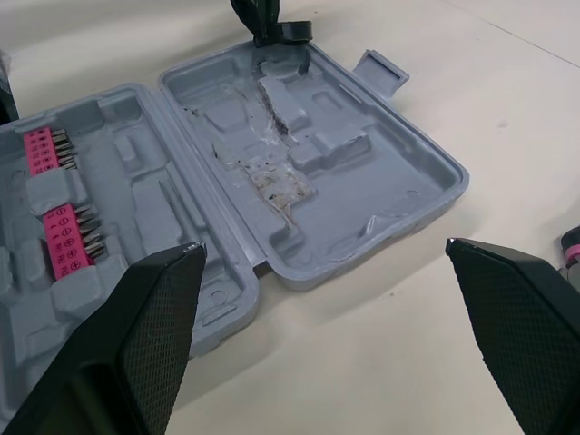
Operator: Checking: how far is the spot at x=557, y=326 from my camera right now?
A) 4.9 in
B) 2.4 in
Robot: B
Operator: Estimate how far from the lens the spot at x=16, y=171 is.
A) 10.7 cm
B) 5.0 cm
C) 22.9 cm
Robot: C
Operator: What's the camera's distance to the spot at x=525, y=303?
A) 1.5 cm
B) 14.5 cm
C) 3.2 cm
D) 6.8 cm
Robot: D
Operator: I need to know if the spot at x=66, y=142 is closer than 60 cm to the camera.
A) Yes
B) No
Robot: A
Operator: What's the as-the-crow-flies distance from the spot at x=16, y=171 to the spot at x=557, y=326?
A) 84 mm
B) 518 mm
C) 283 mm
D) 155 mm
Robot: C
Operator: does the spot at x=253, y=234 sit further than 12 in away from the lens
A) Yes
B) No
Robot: B
